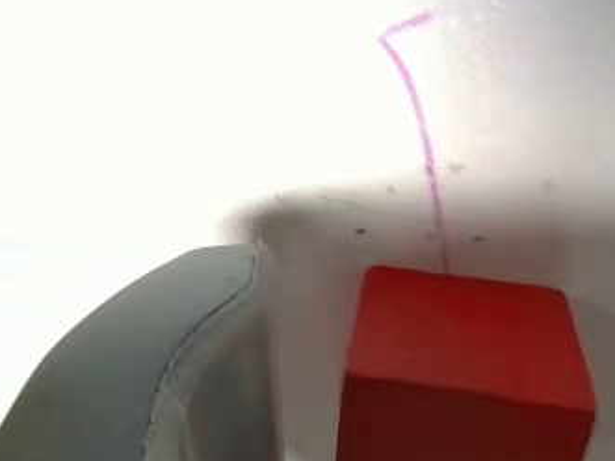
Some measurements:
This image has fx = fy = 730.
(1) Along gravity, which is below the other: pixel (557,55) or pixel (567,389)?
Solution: pixel (557,55)
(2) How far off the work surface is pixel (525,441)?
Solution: 39 millimeters
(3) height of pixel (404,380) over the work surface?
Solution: 38 millimeters
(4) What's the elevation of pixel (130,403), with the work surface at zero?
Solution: 72 millimeters
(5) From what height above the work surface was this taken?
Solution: 135 millimeters
